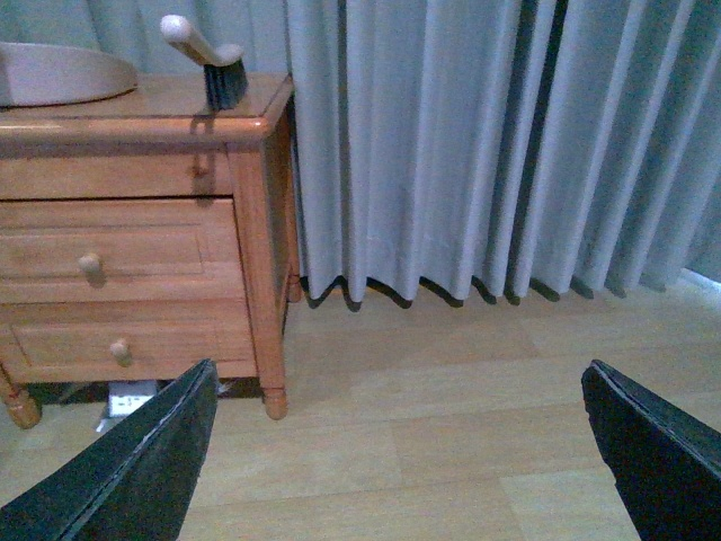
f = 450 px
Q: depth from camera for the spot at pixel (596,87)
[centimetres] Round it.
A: About 80 centimetres.
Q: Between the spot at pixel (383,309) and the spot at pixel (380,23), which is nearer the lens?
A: The spot at pixel (380,23).
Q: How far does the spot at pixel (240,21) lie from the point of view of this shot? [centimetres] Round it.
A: About 76 centimetres.
